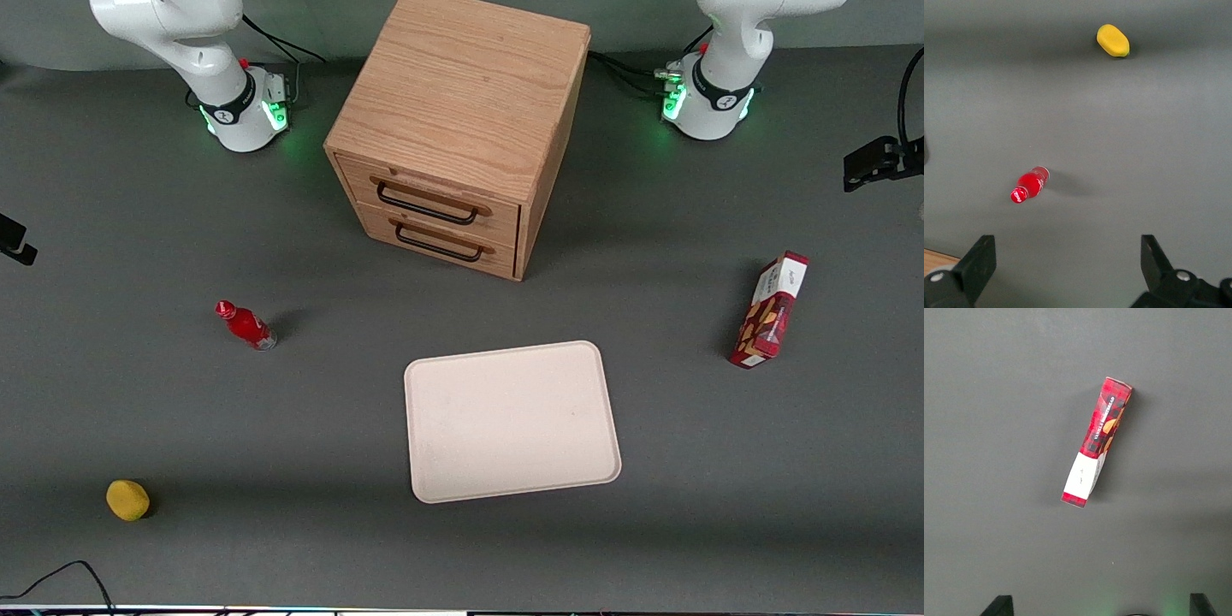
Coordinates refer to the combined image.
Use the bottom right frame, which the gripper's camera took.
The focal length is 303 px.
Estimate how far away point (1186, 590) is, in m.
0.685
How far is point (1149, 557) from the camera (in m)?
0.658
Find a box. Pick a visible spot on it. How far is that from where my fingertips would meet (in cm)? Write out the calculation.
Where the fingertips would meet: at (1099, 596), depth: about 16.3 cm
Box: at (1096, 443), depth: about 48.6 cm
Ahead = object depth - fingertip depth = 48.6 - 16.3 = 32.3 cm
Right of the fingertips: about -2.8 cm
Down from the fingertips: about -14.2 cm
Straight-line distance = sqrt(ahead^2 + right^2 + down^2) = sqrt(32.3^2 + (-2.8)^2 + (-14.2)^2) = 35.4 cm
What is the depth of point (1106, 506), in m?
0.620
